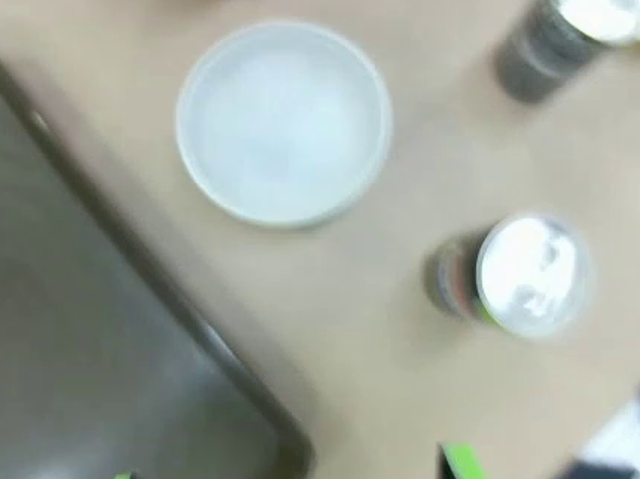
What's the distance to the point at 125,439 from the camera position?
The point at 125,439 sits about 30.9 centimeters away.

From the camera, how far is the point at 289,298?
Looks like 32.1 centimeters.

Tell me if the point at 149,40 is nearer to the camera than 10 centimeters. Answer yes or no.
no

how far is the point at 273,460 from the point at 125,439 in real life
The distance is about 9.5 centimeters.

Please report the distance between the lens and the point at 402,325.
Depth: 32.1 centimeters.

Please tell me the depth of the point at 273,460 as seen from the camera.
Approximately 31.2 centimeters.

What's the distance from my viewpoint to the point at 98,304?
Roughly 31.4 centimeters.

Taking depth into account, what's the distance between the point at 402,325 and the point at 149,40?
The distance is about 24.5 centimeters.

